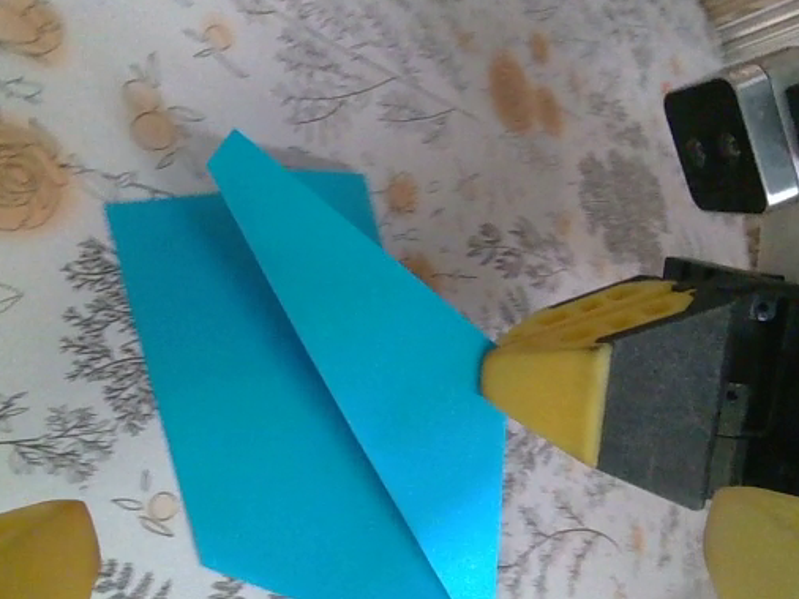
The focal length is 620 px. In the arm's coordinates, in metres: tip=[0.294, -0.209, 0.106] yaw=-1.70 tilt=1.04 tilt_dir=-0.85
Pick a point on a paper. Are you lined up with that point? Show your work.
Paper: pixel (338, 441)
Going straight down, the gripper lands at: (128, 501)
Offset right in the image ≈ 0.065 m
Offset up in the image ≈ 0.015 m
Image right, in the arm's axes = (cos(yaw), sin(yaw)) = (cos(-1.70), sin(-1.70)) = (-0.129, -0.992)
Image up, in the arm's axes = (-sin(yaw), cos(yaw)) = (0.992, -0.129)
Move = offset right × image right + offset up × image up = 0.065 × (-0.129, -0.992) + 0.015 × (0.992, -0.129) = (0.006, -0.066) m
Goal = tip + move = (0.294, -0.209) + (0.006, -0.066) = (0.300, -0.275) m
Distance to move = √(0.006² + (-0.066)²) = 0.066 m
Lined up (within 0.02 m)? 0.066 ≥ 0.02, so no
